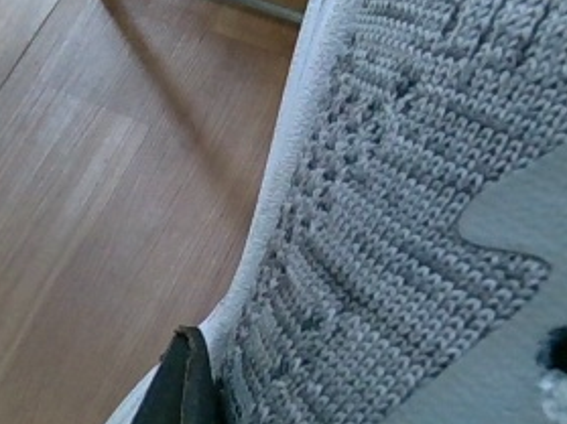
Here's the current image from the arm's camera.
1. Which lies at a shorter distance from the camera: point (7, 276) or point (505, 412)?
point (505, 412)
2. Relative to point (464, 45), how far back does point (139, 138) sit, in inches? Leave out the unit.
21.8
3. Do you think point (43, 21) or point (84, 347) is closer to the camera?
point (84, 347)
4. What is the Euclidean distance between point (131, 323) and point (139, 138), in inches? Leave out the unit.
6.0
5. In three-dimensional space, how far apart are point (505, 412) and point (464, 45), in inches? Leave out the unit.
1.3
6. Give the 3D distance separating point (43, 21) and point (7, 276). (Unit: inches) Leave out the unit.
9.6
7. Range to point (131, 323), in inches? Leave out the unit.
22.1
